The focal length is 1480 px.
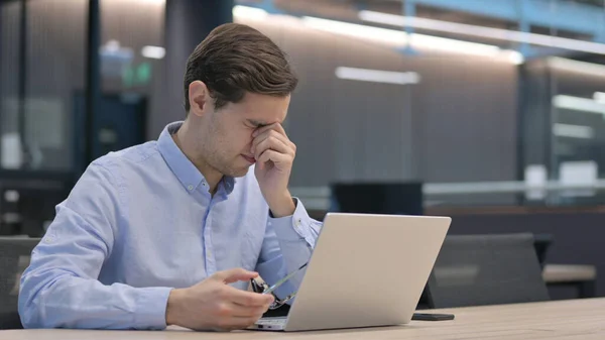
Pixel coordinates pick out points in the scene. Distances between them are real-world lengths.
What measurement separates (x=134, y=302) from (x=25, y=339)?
1.14 feet

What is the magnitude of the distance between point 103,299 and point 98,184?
1.51 ft

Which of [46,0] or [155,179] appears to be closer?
[155,179]

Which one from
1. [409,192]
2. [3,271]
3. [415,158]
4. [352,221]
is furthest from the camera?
[415,158]

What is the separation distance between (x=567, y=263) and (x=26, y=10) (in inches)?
233

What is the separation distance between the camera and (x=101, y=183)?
3.09m

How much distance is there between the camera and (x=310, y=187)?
13.5m

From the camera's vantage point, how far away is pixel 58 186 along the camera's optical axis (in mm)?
12110

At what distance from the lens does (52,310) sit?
8.90ft

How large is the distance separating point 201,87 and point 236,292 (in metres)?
0.80

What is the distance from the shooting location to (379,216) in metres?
2.54

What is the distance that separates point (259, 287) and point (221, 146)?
1.11 ft

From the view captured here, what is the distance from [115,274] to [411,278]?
71 cm

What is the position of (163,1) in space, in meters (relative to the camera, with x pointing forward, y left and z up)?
(8.47, 0.79, 0.96)

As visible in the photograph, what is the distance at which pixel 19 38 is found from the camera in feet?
44.0

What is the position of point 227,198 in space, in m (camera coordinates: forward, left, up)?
(3.40, 0.17, -0.06)

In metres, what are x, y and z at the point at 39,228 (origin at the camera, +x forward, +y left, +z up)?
(11.36, 2.02, -0.45)

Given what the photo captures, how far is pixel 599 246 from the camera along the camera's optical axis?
983 centimetres

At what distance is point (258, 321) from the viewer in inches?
113

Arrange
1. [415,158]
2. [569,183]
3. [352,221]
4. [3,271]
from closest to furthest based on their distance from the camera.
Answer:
[352,221]
[3,271]
[569,183]
[415,158]

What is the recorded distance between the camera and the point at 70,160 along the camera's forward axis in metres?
13.0

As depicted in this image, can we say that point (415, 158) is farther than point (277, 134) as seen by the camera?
Yes

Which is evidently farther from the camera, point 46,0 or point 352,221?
point 46,0
